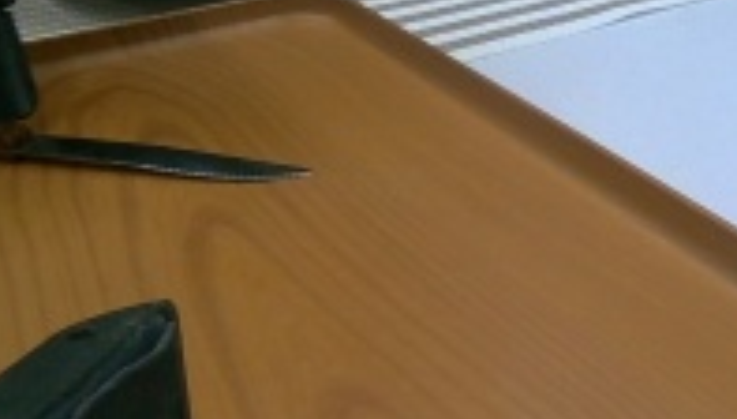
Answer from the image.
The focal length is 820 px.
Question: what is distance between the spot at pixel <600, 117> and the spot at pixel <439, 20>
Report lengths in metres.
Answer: 0.130 m

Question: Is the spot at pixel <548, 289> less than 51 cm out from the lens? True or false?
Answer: True

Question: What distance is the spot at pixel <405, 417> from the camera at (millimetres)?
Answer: 196 mm

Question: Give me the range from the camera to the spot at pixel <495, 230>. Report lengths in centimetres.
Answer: 26.2 cm

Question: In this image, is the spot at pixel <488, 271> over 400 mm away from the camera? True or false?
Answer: False

